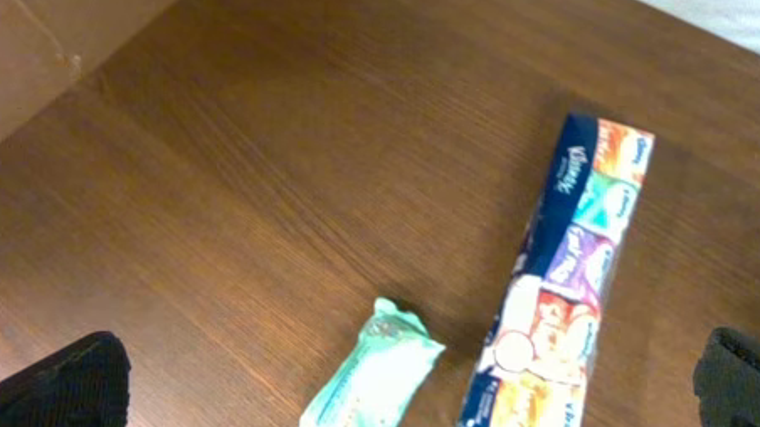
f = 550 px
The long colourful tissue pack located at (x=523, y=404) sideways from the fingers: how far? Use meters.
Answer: right: 0.06
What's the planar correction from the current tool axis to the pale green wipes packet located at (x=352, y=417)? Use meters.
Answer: left: 0.06 and down: 0.24
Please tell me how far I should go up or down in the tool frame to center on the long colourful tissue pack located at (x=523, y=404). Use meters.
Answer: down: 0.22
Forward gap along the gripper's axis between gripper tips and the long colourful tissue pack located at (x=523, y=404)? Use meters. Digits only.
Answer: 0.18
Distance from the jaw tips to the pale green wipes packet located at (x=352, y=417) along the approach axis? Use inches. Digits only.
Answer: 7
